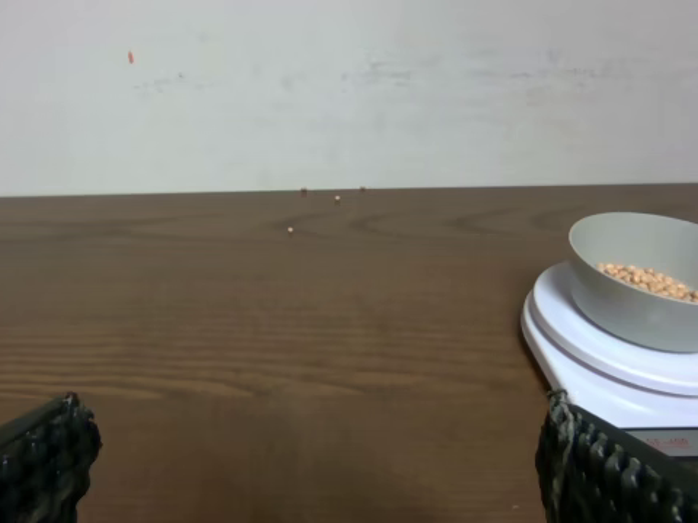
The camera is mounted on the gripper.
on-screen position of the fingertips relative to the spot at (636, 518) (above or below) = Above
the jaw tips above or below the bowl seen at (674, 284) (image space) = Below
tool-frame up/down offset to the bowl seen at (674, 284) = Down 9 cm
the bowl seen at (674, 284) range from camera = 34 cm
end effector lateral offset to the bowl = Right 26 cm
